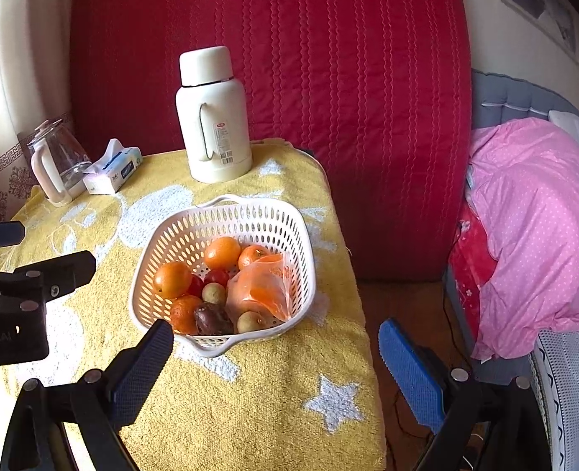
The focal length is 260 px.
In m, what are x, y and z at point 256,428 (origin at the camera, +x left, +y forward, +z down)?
(0.026, 0.172, 0.163)

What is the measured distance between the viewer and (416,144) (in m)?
0.850

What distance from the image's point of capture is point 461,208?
3.248 feet

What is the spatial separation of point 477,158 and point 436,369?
1.269 meters

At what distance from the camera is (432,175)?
896 mm

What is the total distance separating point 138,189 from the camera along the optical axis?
451 mm

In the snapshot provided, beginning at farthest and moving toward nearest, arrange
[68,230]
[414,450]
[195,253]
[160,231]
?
[414,450]
[68,230]
[195,253]
[160,231]

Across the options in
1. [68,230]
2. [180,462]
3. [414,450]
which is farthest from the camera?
[414,450]

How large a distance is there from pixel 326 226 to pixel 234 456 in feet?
1.013

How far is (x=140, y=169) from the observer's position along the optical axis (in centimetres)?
50.4

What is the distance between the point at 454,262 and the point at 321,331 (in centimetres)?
103.8

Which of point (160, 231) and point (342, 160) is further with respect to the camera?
point (342, 160)

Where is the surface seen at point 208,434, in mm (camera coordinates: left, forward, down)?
(67, 165, 171)

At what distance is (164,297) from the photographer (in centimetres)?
22.1

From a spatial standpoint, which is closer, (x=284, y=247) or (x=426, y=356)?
(x=426, y=356)

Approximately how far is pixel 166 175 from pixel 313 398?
18.99 inches

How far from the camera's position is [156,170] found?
0.499 m

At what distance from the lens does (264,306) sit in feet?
0.698

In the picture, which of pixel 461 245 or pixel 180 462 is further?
pixel 461 245

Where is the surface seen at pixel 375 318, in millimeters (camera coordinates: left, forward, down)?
(-366, 1007, 345)

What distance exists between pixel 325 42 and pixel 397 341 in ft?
3.155

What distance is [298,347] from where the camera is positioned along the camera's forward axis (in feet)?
0.773

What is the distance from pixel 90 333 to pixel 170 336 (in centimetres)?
23.4
